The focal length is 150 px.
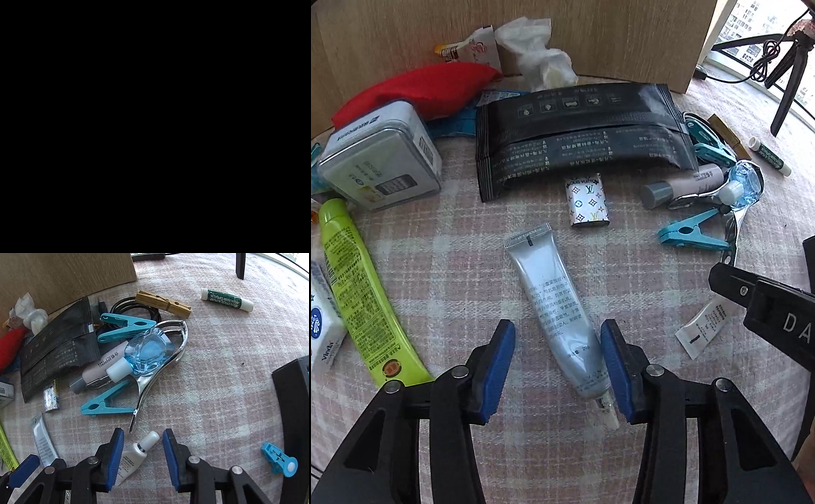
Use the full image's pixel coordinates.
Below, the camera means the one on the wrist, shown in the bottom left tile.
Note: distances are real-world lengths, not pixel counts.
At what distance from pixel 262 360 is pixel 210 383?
74mm

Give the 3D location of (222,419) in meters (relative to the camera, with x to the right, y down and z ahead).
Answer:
(0.063, 0.036, 0.122)

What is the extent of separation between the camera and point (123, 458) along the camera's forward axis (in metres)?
0.114

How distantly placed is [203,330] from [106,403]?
0.123 meters

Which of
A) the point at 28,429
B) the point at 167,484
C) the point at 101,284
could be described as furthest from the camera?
the point at 101,284

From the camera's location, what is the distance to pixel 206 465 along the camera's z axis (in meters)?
0.066

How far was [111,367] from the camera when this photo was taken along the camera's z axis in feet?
0.347

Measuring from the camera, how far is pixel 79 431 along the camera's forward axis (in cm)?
13.0

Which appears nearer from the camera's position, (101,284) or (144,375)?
(144,375)

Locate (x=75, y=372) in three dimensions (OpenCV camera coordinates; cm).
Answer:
(-8.6, -0.9, 14.6)

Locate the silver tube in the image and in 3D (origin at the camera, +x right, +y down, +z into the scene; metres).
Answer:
(43, 442), at (-0.134, 0.075, 0.127)

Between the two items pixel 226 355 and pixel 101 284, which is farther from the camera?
pixel 101 284

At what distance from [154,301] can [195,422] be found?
0.124 m

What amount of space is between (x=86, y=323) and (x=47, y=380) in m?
0.072

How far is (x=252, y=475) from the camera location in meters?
0.102

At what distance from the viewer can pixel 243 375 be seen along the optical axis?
131 millimetres

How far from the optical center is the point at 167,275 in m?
0.176

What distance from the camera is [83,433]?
12.9 cm
